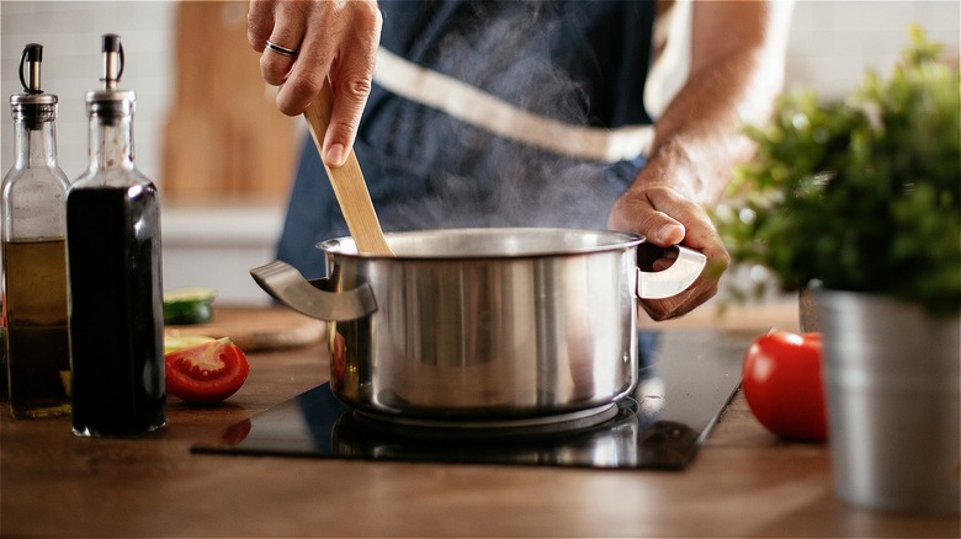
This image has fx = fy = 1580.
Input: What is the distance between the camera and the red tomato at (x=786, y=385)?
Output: Roughly 1.020m from the viewpoint.
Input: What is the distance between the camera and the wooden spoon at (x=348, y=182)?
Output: Roughly 1.161m from the viewpoint.
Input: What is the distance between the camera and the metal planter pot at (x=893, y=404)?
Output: Roughly 0.873m from the viewpoint.
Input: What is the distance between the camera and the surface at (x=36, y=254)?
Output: Roughly 1.119m from the viewpoint.
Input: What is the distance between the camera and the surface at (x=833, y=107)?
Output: Roughly 0.855m from the viewpoint.
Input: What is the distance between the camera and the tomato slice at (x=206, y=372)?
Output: Roughly 1.174m from the viewpoint.
